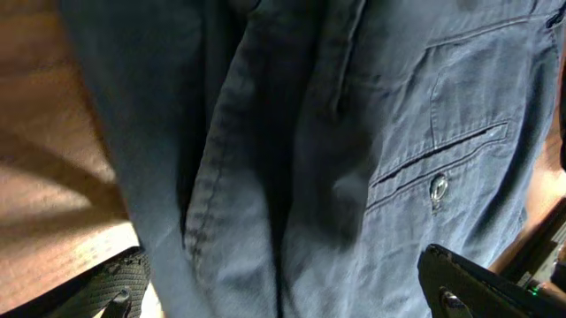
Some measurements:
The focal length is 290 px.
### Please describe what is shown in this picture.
A blue-grey garment with stitched seams and a metal button lies crumpled over a brown surface, with dark gripper parts visible at the lower edges of the view.

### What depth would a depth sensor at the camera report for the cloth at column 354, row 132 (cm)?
11.3 centimeters

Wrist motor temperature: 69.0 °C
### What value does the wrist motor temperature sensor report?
The wrist motor temperature sensor reports 69.0 °C.

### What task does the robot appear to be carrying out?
Handling or folding a garment

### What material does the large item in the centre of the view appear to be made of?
Denim-like fabric

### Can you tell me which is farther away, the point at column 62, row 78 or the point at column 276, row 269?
the point at column 276, row 269

